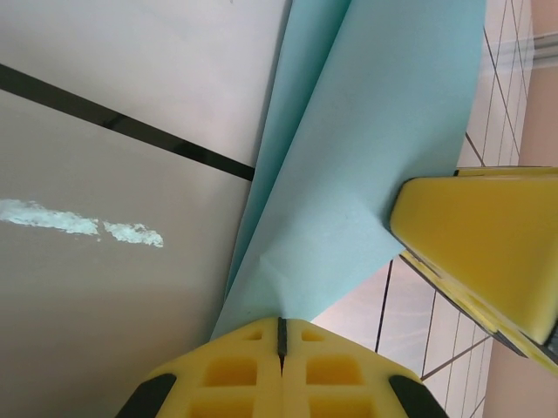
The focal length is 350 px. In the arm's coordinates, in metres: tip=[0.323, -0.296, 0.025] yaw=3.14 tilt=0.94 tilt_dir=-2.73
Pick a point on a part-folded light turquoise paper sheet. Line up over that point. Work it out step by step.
Part-folded light turquoise paper sheet: pixel (382, 122)
Spot straight below the gripper: (240, 320)
Error right in the image ≈ 0.023 m
Error up in the image ≈ 0.058 m
Image right, in the arm's axes = (cos(yaw), sin(yaw)) = (cos(3.14), sin(3.14)) = (-1.000, 0.002)
Image up, in the arm's axes = (-sin(yaw), cos(yaw)) = (-0.002, -1.000)
Move = error right × image right + error up × image up = 0.023 × (-1.000, 0.002) + 0.058 × (-0.002, -1.000) = (-0.023, -0.058) m
Target = tip + move = (0.323, -0.296) + (-0.023, -0.058) = (0.300, -0.354) m
Length of the move = √((-0.023)² + (-0.058)²) = 0.062 m
Lined up before moving (within 0.02 m)? 0.062 ≥ 0.02, so no
